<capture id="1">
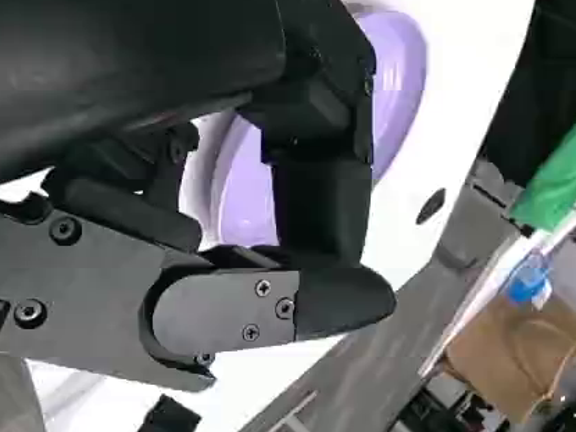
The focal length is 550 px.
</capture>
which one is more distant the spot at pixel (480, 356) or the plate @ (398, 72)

the spot at pixel (480, 356)

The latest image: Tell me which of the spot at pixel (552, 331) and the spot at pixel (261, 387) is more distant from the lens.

the spot at pixel (552, 331)

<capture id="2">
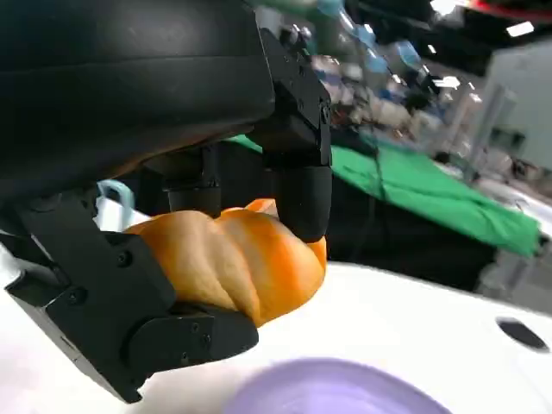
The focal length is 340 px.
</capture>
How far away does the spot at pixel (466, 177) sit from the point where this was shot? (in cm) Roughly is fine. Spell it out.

one hundred nineteen centimetres

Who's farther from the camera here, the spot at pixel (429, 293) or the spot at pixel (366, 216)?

the spot at pixel (366, 216)

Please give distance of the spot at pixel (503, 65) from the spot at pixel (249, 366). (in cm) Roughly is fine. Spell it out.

one hundred thirty-eight centimetres

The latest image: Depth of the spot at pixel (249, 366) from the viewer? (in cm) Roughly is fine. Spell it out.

twenty-seven centimetres

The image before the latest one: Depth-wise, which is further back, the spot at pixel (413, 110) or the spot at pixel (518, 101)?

the spot at pixel (518, 101)

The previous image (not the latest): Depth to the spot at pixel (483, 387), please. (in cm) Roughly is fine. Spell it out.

one hundred twenty-eight centimetres

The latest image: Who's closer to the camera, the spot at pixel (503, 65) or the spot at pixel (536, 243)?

the spot at pixel (536, 243)

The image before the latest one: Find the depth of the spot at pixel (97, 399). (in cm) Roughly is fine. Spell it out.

thirty-nine centimetres

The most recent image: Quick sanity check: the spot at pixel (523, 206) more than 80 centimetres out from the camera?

yes

